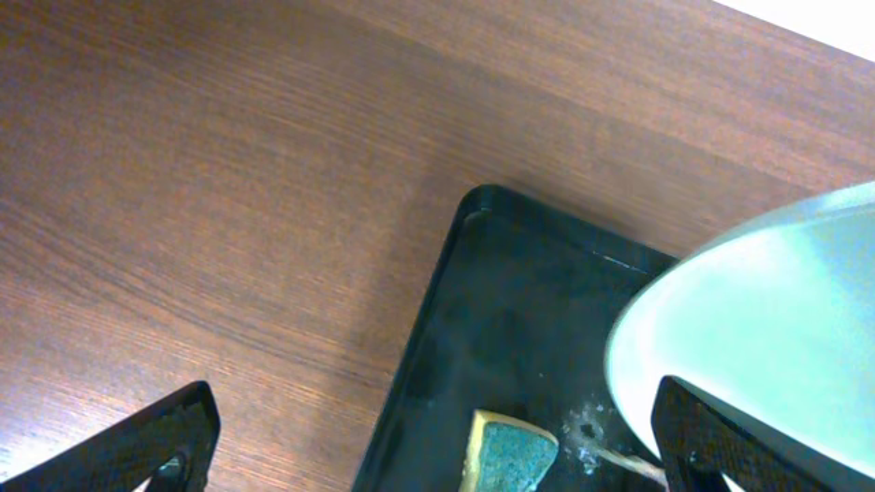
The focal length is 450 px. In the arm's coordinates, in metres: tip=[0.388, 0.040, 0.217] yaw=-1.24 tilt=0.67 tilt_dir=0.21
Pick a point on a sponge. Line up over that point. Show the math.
Sponge: at (512, 446)
Spot straight below the gripper: (406, 361)
Gap right in the picture ≈ 0.068 m
Gap up in the picture ≈ -0.052 m
Picture right, in the arm's axes = (cos(yaw), sin(yaw)) = (cos(-1.24), sin(-1.24)) = (0.325, -0.946)
Picture up, in the arm's axes = (-sin(yaw), cos(yaw)) = (0.946, 0.325)
Move = gap right * picture right + gap up * picture up = 0.068 * (0.325, -0.946) + (-0.052) * (0.946, 0.325) = (-0.027, -0.081) m
Target = tip + move = (0.388, 0.040) + (-0.027, -0.081) = (0.361, -0.041) m
Distance to move = sqrt((-0.027)^2 + (-0.081)^2) = 0.085 m
Lined up to begin with (within 0.02 m)? 0.085 >= 0.02, so no
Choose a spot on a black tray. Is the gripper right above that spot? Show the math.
Black tray: at (539, 275)
Spot straight below the gripper: (406, 361)
Gap right in the picture ≈ 0.099 m
Gap up in the picture ≈ 0.063 m
Picture right, in the arm's axes = (cos(yaw), sin(yaw)) = (cos(-1.24), sin(-1.24)) = (0.325, -0.946)
Picture up, in the arm's axes = (-sin(yaw), cos(yaw)) = (0.946, 0.325)
Move = gap right * picture right + gap up * picture up = 0.099 * (0.325, -0.946) + 0.063 * (0.946, 0.325) = (0.092, -0.073) m
Target = tip + move = (0.388, 0.040) + (0.092, -0.073) = (0.480, -0.033) m
Distance to move = sqrt(0.092^2 + (-0.073)^2) = 0.117 m
Lined up (within 0.02 m)? 0.117 >= 0.02, so no
